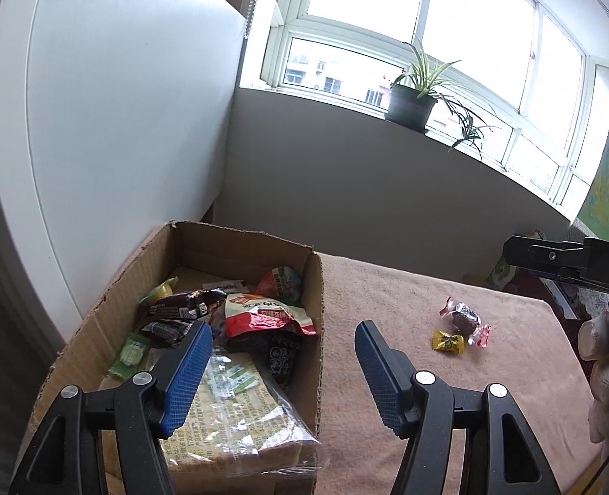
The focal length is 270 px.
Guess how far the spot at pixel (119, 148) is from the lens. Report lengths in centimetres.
22.9
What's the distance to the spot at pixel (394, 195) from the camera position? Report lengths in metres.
0.790
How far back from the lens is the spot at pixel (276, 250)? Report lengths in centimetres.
28.6
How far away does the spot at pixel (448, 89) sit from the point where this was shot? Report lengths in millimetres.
1223
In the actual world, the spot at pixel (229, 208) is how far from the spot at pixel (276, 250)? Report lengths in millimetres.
582
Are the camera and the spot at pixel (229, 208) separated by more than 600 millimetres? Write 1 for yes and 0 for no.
1
